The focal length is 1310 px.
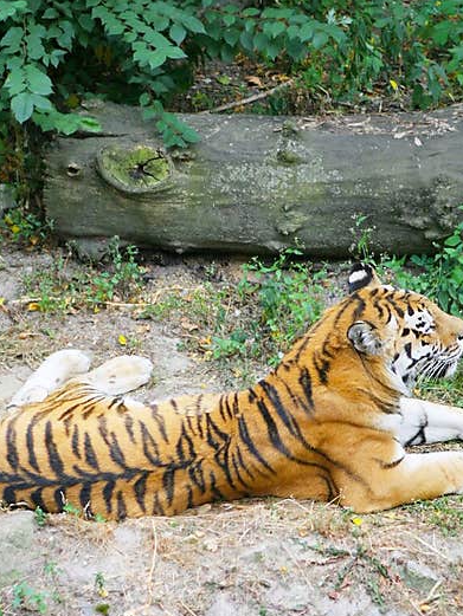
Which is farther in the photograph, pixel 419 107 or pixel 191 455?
pixel 419 107

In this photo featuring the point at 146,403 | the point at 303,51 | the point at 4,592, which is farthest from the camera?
the point at 303,51

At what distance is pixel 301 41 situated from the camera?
20.2 feet

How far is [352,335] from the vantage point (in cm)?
456

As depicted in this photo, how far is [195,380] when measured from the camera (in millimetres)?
5408

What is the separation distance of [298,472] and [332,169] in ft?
5.77

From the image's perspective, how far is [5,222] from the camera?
6330mm

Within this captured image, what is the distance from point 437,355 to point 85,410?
52.0 inches

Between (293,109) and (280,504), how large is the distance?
2.60 meters

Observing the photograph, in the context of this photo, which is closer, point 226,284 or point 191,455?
point 191,455

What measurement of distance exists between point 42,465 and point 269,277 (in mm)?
1754

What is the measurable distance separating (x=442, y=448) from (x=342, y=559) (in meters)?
0.82

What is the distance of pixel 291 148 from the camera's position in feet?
19.5

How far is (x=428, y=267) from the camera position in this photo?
5.94 m

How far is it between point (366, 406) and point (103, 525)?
1003mm

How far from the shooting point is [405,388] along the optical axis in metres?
4.81

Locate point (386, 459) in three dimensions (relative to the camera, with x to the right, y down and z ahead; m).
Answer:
(0.54, 0.53, 4.66)

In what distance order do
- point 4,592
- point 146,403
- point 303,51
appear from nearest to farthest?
point 4,592, point 146,403, point 303,51

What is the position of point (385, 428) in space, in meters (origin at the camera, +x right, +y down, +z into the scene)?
(0.54, 0.43, 4.69)

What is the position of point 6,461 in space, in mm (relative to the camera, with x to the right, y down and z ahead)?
(-781, 533, 4557)

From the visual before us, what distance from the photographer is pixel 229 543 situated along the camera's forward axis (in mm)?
4407

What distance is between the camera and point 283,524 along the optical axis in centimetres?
449

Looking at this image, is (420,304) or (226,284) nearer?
(420,304)
